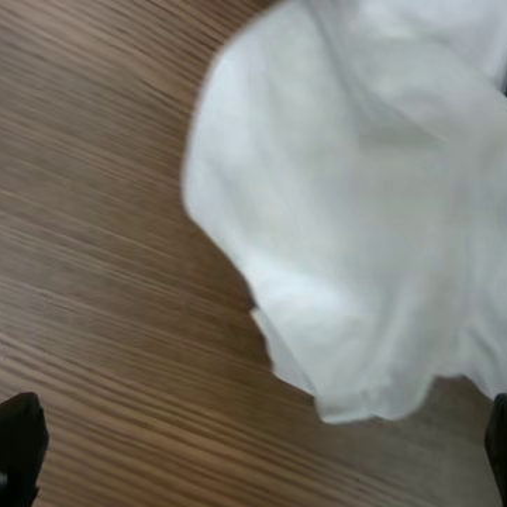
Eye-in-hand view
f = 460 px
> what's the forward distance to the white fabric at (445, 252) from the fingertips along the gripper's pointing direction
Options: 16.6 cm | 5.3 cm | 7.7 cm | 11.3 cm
11.3 cm
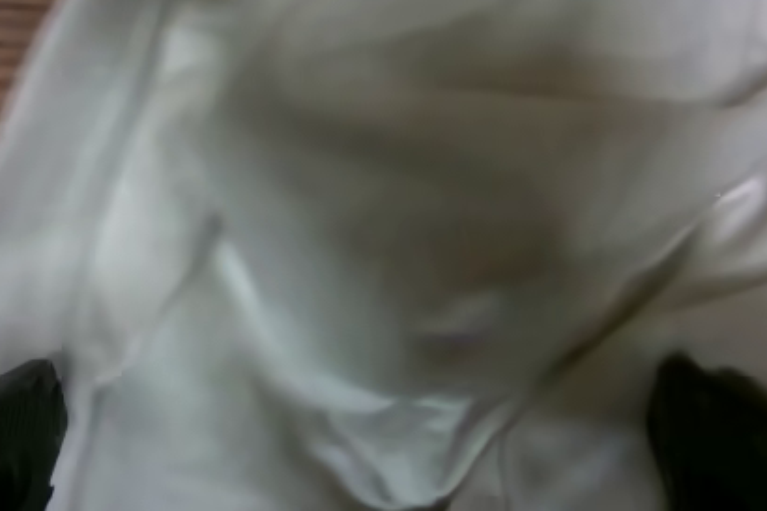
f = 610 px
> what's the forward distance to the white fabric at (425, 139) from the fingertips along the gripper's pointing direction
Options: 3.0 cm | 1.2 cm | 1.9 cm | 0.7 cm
3.0 cm
